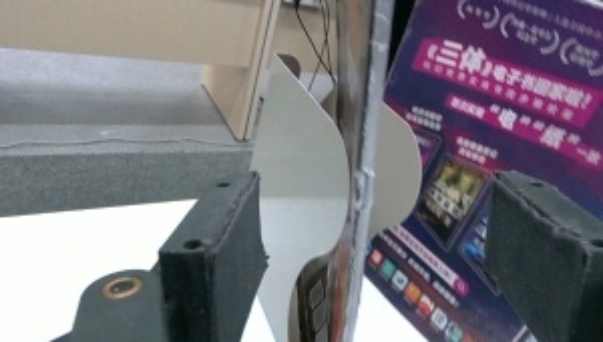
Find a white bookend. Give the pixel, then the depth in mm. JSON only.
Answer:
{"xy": [302, 202], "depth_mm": 262}

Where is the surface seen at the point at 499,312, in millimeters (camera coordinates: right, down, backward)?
(139, 100, -294)

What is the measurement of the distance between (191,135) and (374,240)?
1.535 metres

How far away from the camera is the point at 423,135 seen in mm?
331

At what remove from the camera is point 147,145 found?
1673mm

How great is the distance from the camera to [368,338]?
33.2 centimetres

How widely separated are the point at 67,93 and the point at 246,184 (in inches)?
78.78

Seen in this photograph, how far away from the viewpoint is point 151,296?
6.6 centimetres

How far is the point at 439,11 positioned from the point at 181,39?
4.383 ft

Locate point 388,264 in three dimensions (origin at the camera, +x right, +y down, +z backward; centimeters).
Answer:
(7.5, 8.0, -36.8)

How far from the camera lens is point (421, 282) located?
0.345 m

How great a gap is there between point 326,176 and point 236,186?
0.138 metres

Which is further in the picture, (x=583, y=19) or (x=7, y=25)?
(x=7, y=25)

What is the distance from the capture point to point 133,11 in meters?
1.378

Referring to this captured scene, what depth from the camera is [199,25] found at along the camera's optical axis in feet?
4.903

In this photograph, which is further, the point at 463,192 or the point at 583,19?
the point at 463,192

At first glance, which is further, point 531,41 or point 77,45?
point 77,45

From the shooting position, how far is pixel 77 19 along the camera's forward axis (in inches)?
52.36
